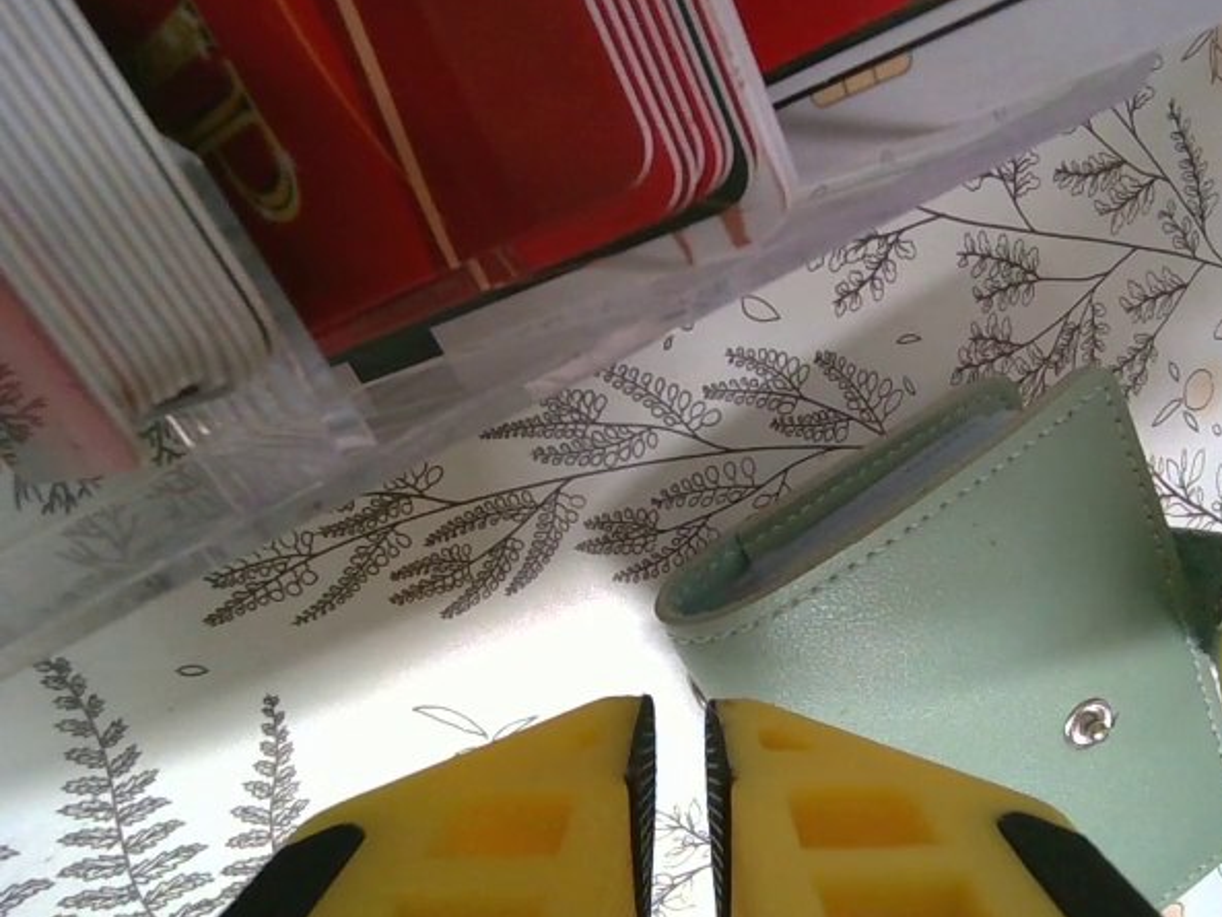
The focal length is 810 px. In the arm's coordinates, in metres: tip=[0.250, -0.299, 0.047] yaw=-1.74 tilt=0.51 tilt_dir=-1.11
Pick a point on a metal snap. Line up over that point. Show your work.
Metal snap: at (1087, 728)
Where the gripper would land: (593, 636)
Gap right in the image ≈ 0.067 m
Gap up in the image ≈ -0.015 m
Image right, in the arm's axes = (cos(yaw), sin(yaw)) = (cos(-1.74), sin(-1.74)) = (-0.168, -0.986)
Image up, in the arm's axes = (-sin(yaw), cos(yaw)) = (0.986, -0.168)
Move = gap right · image right + gap up · image up = 0.067 · (-0.168, -0.986) + (-0.015) · (0.986, -0.168) = (-0.026, -0.064) m
Goal = tip + move = (0.250, -0.299) + (-0.026, -0.064) = (0.224, -0.363) m
Distance to move = √((-0.026)² + (-0.064)²) = 0.069 m
Already lined up (within 0.02 m)? 0.069 ≥ 0.02, so no
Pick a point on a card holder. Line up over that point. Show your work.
Card holder: at (969, 598)
Where the gripper would land: (593, 636)
Gap right in the image ≈ 0.045 m
Gap up in the image ≈ 0.009 m
Image right, in the arm's axes = (cos(yaw), sin(yaw)) = (cos(-1.74), sin(-1.74)) = (-0.168, -0.986)
Image up, in the arm's axes = (-sin(yaw), cos(yaw)) = (0.986, -0.168)
Move = gap right · image right + gap up · image up = 0.045 · (-0.168, -0.986) + 0.009 · (0.986, -0.168) = (0.001, -0.046) m
Goal = tip + move = (0.250, -0.299) + (0.001, -0.046) = (0.251, -0.345) m
Distance to move = √(0.001² + (-0.046)²) = 0.046 m
Already lined up (within 0.02 m)? 0.046 ≥ 0.02, so no
